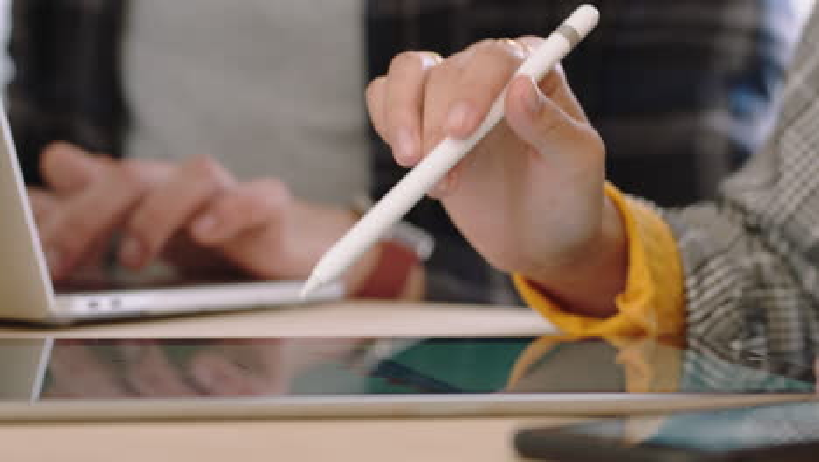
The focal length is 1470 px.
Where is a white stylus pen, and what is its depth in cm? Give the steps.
Pixel: (441, 160)
Edges: (301, 296), (595, 9)
Span in pixels = √((595 − 301)² + (296 − 9)²) = 411 px
Physical span ≈ 15.8 cm
Distance from the camera = focal length × physical span / span in pixels = 1470 × 15.8 / 411 = 56.5 cm
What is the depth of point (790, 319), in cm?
82.3
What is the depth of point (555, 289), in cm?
78.0
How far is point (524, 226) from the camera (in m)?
0.706
